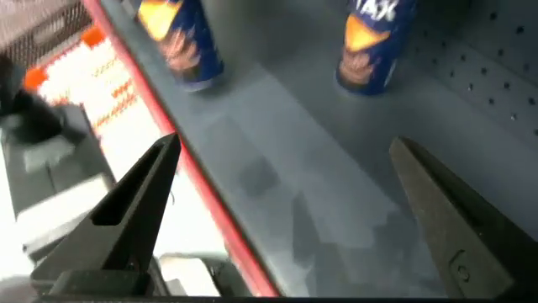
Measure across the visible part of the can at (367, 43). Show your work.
Real span ≈ 5.5 cm
Opposite edges: (344, 39), (400, 50)
Span in the image = √((400 - 344)² + (50 - 39)²) = 57 px
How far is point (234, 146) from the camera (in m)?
0.324
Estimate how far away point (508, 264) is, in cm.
6.5
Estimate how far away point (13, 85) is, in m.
0.402
